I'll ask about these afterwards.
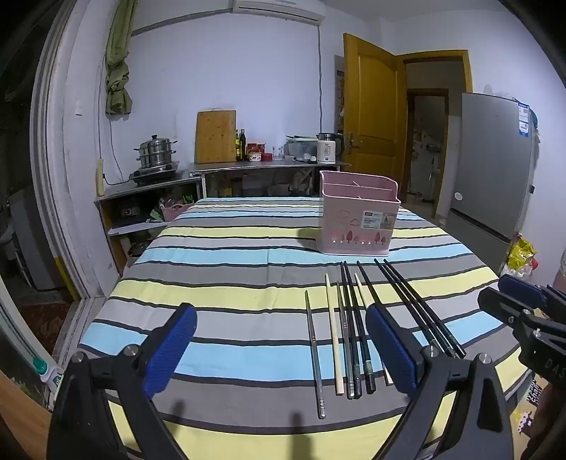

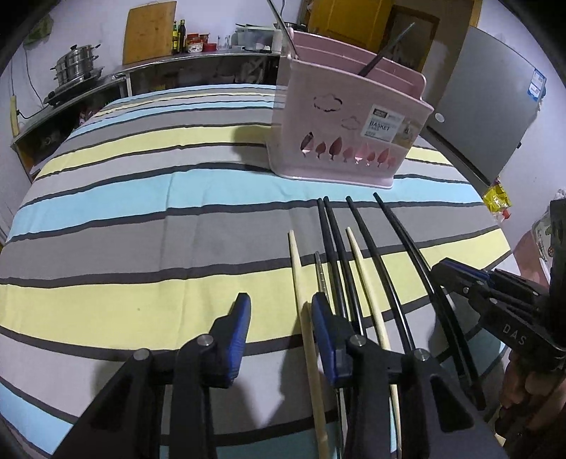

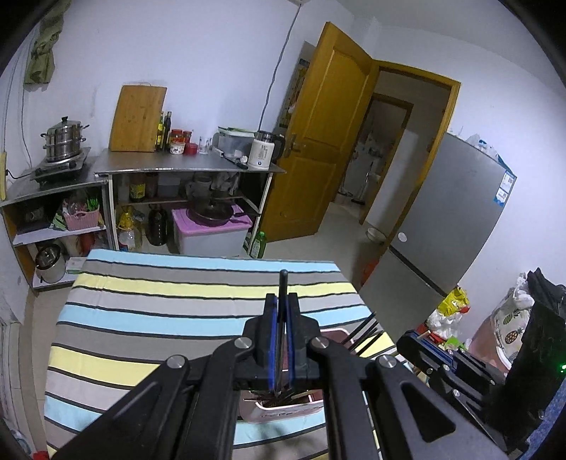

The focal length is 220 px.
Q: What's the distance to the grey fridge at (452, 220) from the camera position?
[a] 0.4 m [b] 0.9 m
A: [b]
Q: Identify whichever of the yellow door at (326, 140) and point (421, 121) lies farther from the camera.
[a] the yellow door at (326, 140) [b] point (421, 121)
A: [b]
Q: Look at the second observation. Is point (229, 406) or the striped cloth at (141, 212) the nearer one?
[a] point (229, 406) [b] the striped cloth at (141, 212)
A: [a]
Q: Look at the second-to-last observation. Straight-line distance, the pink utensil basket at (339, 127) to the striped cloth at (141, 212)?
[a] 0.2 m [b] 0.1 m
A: [a]
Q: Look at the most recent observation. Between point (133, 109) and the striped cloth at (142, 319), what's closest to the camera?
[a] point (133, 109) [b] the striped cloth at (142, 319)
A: [b]
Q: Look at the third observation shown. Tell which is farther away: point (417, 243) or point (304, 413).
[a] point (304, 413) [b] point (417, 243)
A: [b]
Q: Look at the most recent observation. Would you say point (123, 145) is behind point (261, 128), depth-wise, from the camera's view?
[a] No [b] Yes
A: [a]
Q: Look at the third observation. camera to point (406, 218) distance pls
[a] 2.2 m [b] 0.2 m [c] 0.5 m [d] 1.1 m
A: [d]
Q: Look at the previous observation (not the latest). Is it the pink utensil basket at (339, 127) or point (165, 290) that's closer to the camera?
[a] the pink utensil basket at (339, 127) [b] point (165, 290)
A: [b]
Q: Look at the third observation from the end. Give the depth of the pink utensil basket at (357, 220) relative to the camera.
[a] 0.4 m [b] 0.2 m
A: [a]
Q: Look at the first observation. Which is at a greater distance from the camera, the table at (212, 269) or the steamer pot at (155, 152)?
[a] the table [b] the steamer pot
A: [b]
